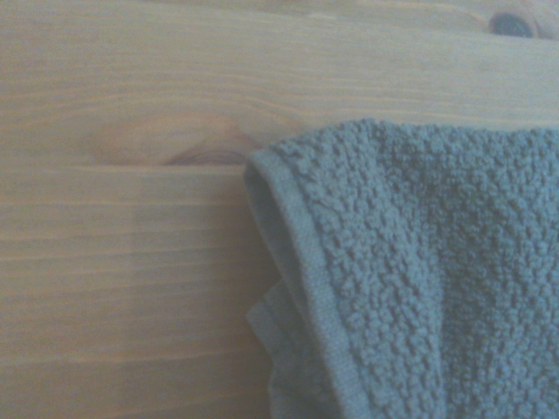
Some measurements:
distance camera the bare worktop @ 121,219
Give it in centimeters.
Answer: About 14.0 centimeters
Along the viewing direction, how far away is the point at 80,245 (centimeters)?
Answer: About 13.5 centimeters
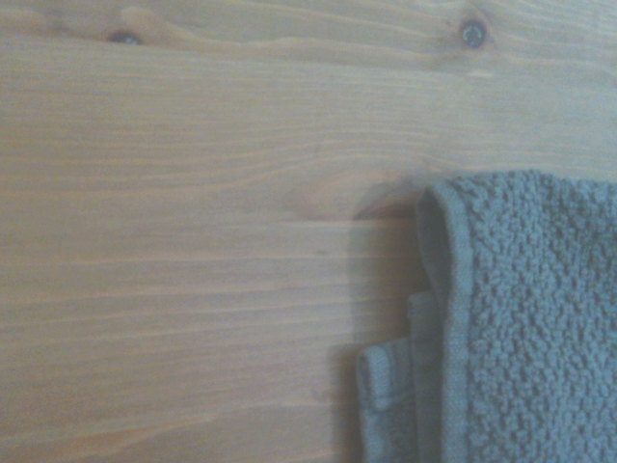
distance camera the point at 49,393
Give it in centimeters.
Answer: About 13.5 centimeters
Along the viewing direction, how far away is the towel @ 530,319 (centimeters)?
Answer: About 16.7 centimeters
